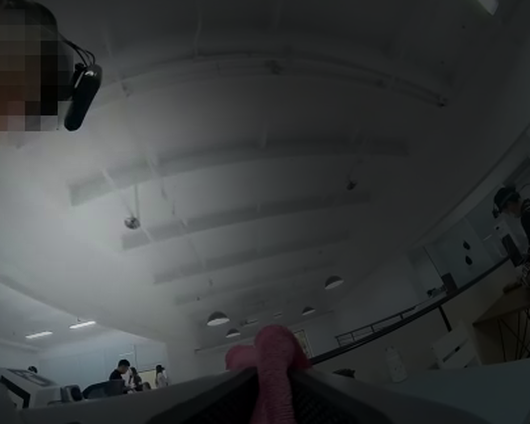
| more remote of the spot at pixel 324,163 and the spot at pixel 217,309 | the spot at pixel 217,309 |
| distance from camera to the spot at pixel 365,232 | 16.5 ft |
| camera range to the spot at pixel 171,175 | 8.3 ft |
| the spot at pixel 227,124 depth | 8.2 ft |
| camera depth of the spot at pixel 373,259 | 15.6 ft |
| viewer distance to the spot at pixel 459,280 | 11.9 ft |
